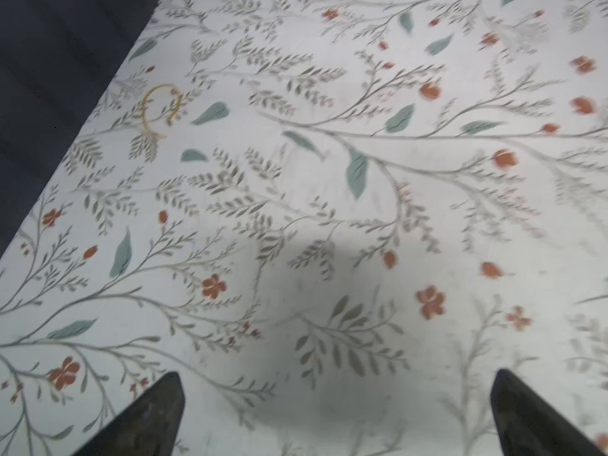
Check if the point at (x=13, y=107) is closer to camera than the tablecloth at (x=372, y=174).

No

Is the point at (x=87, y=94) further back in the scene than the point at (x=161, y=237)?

Yes

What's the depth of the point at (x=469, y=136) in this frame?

Roughly 20.4 centimetres

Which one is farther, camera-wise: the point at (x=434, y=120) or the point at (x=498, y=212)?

The point at (x=434, y=120)

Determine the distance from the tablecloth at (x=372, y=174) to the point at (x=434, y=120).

Roughly 6.3 centimetres

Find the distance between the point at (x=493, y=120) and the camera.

Roughly 20.5 centimetres

